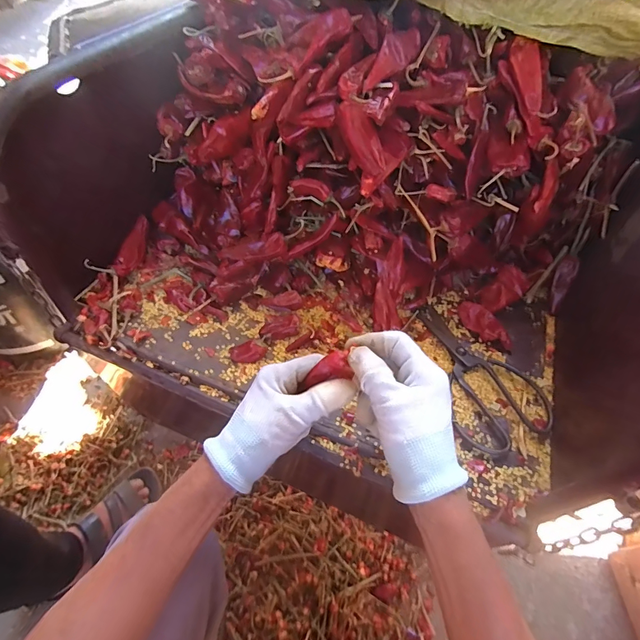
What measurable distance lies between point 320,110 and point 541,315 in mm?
364

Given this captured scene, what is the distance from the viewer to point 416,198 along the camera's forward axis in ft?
1.499

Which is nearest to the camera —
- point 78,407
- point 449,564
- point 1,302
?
point 449,564

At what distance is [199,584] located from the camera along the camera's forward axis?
13.60 inches

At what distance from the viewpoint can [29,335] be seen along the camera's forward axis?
788mm

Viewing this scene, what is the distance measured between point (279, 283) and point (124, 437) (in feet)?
1.785

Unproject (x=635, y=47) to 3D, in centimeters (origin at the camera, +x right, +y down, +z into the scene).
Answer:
(32.4, -28.1, 39.8)

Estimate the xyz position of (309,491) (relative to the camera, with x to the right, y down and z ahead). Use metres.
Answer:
(-0.020, 0.329, 0.745)

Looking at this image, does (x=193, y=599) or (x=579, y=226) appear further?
(x=579, y=226)

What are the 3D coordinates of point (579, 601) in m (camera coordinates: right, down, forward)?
(0.463, 0.502, 0.691)

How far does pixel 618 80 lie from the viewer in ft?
1.429

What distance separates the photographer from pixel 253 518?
27.63 inches

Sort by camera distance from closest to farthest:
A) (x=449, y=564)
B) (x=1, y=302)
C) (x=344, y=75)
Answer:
(x=449, y=564) < (x=344, y=75) < (x=1, y=302)

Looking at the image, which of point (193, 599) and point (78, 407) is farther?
point (78, 407)

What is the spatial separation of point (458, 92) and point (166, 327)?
396 millimetres

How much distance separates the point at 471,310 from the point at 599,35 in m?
0.304

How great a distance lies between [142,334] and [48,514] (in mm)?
536

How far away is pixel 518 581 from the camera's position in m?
0.699

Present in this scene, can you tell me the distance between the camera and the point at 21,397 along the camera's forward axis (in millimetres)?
804

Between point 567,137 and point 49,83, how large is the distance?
0.484m

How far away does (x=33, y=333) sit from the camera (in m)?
0.793

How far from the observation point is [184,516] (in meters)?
0.297

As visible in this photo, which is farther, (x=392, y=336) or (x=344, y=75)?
(x=344, y=75)
